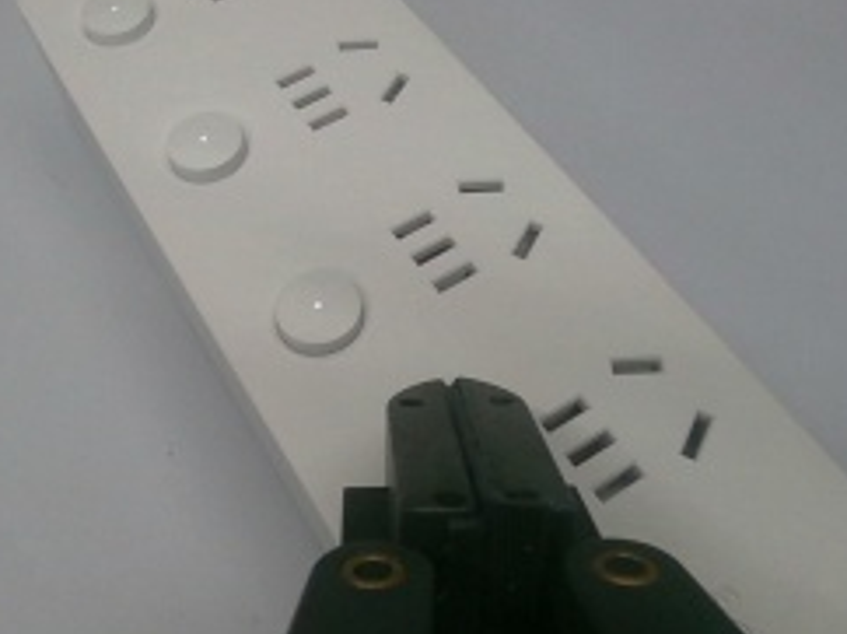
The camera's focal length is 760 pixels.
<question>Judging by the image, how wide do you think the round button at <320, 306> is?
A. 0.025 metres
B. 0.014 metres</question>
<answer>B</answer>
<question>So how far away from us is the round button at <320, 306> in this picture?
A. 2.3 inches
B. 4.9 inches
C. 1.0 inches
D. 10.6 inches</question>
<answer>B</answer>
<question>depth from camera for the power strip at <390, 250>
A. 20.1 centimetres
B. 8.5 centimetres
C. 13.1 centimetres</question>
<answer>C</answer>
